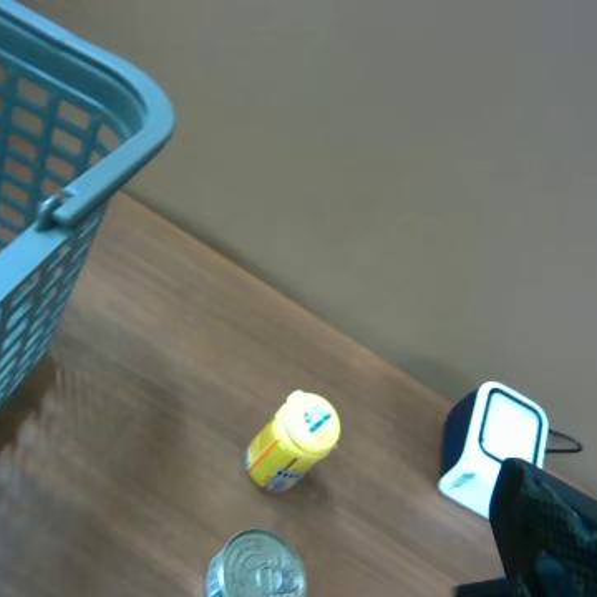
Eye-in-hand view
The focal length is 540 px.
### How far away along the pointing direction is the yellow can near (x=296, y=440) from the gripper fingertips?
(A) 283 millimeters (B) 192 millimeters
A

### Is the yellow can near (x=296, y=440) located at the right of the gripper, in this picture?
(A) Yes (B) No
A

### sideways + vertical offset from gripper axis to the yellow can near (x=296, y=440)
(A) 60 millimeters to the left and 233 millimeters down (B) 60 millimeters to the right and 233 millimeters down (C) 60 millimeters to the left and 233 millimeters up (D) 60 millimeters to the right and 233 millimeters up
B

